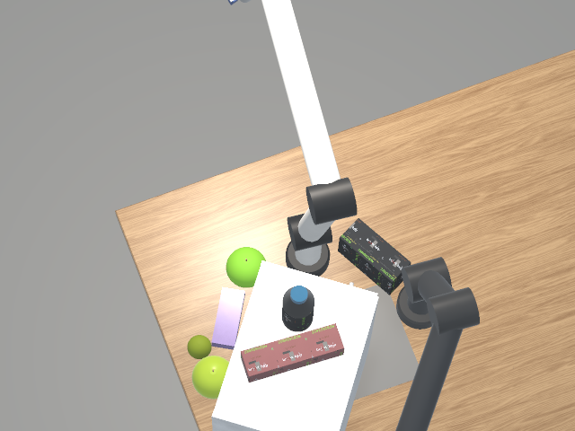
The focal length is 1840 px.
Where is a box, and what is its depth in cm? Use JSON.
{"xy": [373, 256], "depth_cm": 361.3}
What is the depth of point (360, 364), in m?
3.361
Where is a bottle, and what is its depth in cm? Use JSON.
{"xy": [297, 308], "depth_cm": 319.4}
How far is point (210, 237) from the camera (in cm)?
370.6
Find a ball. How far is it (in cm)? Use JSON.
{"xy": [199, 347], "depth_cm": 357.1}
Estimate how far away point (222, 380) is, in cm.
352.1
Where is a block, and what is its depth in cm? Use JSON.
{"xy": [228, 318], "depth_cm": 361.7}
